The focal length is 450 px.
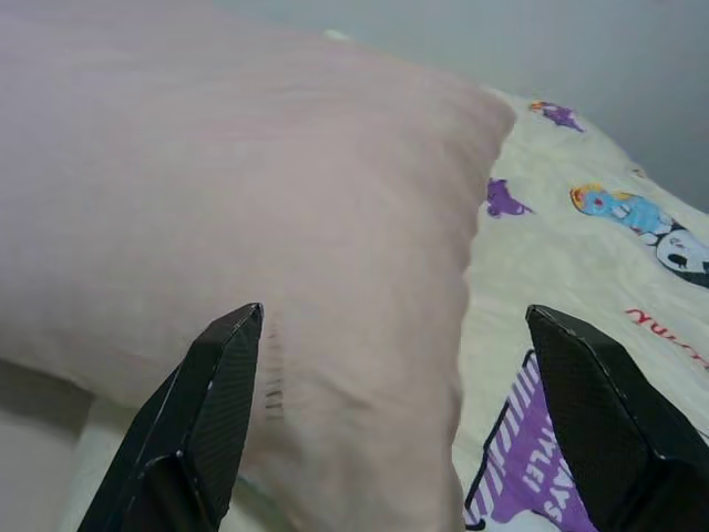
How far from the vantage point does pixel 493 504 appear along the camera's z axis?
0.20 m

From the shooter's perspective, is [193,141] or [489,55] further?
[489,55]

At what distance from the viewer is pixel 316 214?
16.3cm

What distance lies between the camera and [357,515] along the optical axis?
129mm

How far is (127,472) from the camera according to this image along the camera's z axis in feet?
0.21

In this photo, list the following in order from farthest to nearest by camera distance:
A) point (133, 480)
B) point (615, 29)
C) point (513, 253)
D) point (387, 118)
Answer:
point (615, 29)
point (513, 253)
point (387, 118)
point (133, 480)

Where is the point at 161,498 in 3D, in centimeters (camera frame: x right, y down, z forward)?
(-2.9, 3.5, 6.6)

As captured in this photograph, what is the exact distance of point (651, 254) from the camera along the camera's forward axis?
0.51 metres

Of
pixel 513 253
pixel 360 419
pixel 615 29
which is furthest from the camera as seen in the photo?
pixel 615 29

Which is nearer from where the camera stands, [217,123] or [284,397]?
[284,397]

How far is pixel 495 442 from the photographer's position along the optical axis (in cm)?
23.2

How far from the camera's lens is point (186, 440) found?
69mm

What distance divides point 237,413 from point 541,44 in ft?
3.15

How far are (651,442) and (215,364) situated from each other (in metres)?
0.07

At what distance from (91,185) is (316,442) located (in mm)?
117

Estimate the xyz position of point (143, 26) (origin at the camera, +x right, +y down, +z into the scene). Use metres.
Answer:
(-0.121, -0.133, 0.252)

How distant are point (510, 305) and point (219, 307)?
0.28 m

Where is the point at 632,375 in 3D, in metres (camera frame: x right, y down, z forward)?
(0.049, 0.020, 0.079)

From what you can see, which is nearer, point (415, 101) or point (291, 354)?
point (291, 354)

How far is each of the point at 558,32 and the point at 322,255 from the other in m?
0.90

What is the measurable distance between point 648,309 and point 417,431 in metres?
0.38

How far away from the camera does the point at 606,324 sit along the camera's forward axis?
0.38m

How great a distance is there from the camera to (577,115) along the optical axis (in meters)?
0.88
